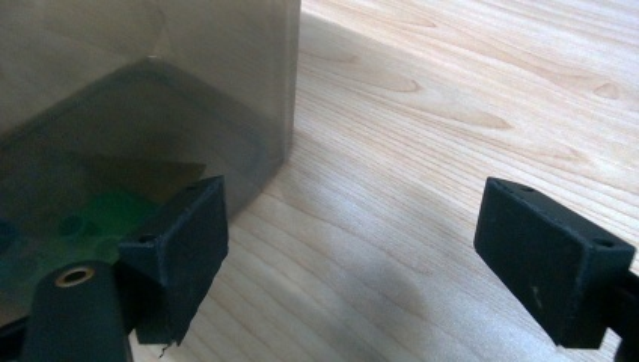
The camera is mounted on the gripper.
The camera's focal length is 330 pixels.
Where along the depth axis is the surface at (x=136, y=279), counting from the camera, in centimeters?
approximately 6.4 cm

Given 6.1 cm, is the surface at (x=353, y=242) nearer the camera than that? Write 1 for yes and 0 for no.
0

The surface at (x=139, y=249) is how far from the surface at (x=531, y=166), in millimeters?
approximately 164 mm

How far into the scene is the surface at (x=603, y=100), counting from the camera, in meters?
approximately 0.179 m

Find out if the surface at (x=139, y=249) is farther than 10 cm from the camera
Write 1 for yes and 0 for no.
0

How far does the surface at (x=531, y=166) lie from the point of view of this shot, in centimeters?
approximately 15.4 cm

